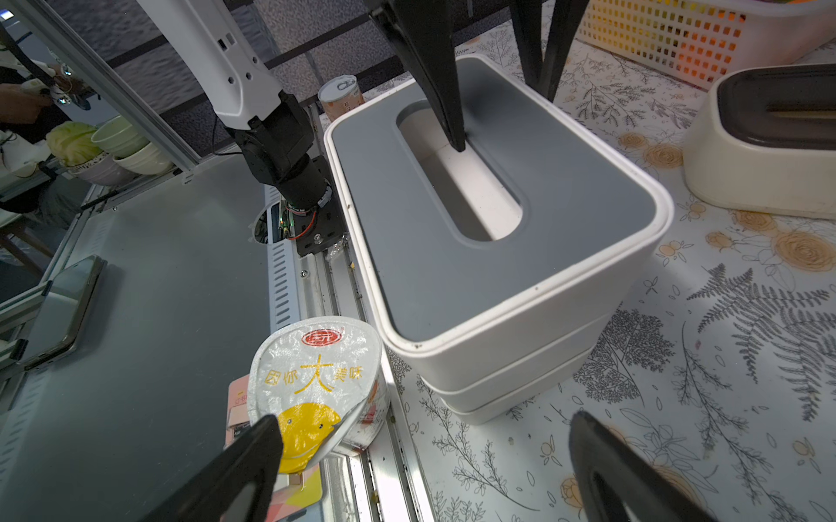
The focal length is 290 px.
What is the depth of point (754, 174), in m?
0.250
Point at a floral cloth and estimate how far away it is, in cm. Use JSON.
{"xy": [706, 377], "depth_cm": 22.5}
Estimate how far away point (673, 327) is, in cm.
24.8
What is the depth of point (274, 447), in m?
0.093
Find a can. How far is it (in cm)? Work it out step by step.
Location: (341, 96)
Opposite edges: (323, 106), (358, 84)
Span in the image = sqrt((358 - 323)^2 + (106 - 84)^2) = 41 px
Actual span ≈ 7.2 cm
Distance from the camera = focal length * actual span / span in the image = 290 * 7.2 / 41 = 50.9 cm
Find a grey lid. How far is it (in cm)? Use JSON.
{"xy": [445, 276], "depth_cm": 11.9}
